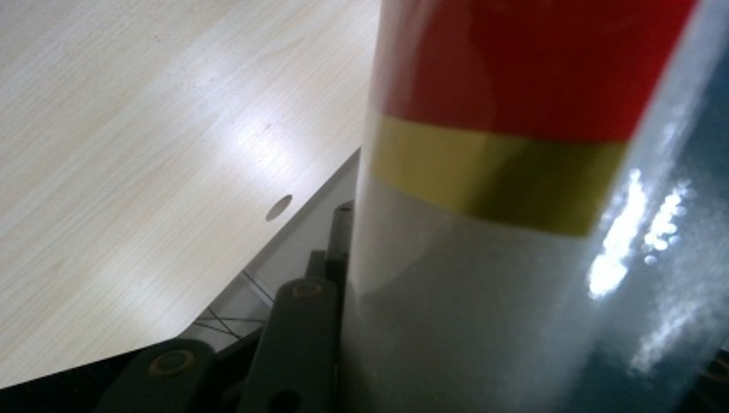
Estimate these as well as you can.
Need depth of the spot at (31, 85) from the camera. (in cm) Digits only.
15.7
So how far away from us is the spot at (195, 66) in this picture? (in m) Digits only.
0.219
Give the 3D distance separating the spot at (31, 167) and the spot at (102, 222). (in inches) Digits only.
3.0
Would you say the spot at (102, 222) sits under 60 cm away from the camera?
Yes
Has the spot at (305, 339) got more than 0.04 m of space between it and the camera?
Yes
